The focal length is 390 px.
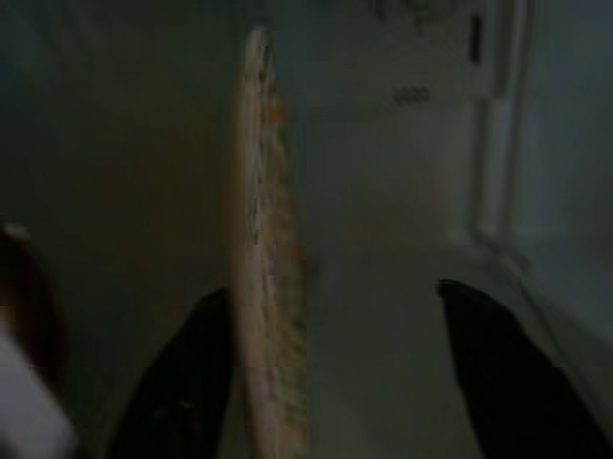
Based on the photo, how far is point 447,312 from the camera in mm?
104

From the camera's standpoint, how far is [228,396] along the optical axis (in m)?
0.09

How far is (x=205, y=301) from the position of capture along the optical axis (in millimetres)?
87
